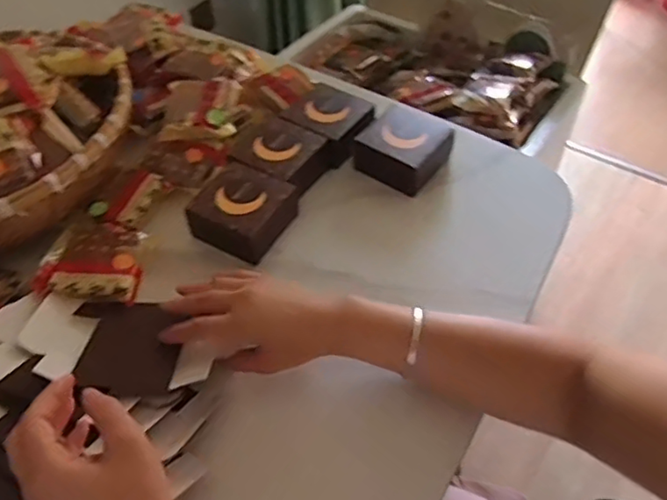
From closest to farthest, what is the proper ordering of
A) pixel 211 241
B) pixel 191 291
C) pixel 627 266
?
pixel 191 291, pixel 211 241, pixel 627 266

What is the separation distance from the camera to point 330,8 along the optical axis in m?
1.480

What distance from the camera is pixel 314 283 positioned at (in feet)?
2.072

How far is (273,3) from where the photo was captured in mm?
1562

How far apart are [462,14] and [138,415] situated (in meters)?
0.826

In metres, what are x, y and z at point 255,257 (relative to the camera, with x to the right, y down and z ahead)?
(-0.081, 0.008, 0.627)

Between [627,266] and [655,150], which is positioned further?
[655,150]

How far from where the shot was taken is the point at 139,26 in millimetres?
821

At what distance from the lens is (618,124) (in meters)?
1.878

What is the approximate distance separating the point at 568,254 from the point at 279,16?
0.953 meters

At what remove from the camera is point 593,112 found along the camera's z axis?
6.225 ft

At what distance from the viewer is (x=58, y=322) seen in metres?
0.548

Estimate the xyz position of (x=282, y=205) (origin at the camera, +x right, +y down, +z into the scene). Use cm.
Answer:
(-5.4, -4.6, 63.2)

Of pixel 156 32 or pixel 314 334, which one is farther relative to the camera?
pixel 156 32

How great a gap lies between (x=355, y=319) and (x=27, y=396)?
0.879 feet

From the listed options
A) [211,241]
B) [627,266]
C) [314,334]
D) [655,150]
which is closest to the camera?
[314,334]

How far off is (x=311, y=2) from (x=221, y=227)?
1.045 meters

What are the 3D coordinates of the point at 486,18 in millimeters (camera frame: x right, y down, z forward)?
(250, -377, 988)

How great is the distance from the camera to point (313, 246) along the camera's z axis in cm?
65.6

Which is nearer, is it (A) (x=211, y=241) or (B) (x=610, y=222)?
(A) (x=211, y=241)

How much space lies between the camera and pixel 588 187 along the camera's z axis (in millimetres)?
1637

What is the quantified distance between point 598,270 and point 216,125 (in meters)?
1.148

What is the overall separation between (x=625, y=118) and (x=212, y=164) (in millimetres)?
1603
